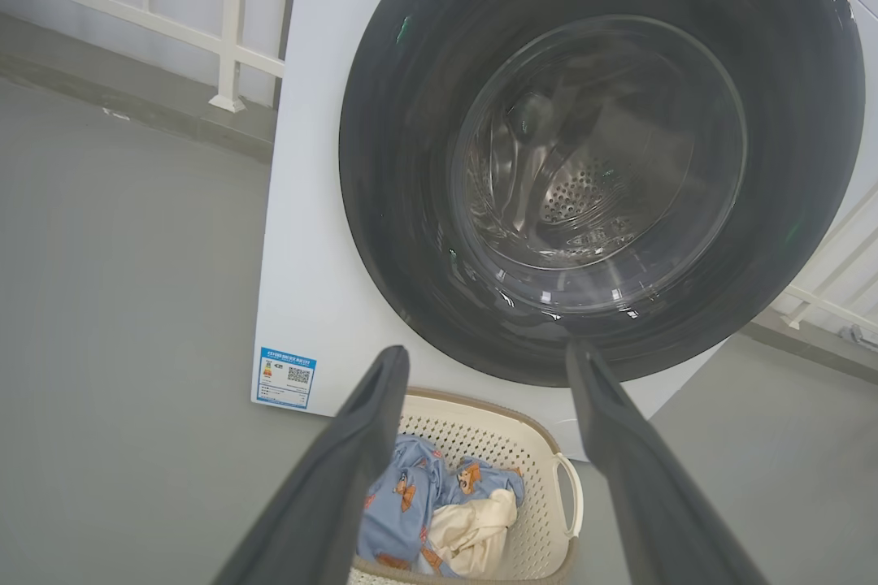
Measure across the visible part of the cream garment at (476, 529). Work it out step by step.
True size ≈ 9.5 cm
Edges: (433, 514), (505, 540)
Apparent size = √((505 − 433)² + (540 − 514)²) = 77 px
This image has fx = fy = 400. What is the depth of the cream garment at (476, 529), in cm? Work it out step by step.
Distance = focal length × true size ÷ apparent size = 400 × 9.5 ÷ 77 = 49.4 cm
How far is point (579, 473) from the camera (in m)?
0.70
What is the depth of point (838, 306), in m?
1.61
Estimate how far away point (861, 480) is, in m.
1.08
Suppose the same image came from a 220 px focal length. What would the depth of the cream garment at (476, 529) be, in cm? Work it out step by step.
Distance = focal length × true size ÷ apparent size = 220 × 9.5 ÷ 77 = 27.1 cm
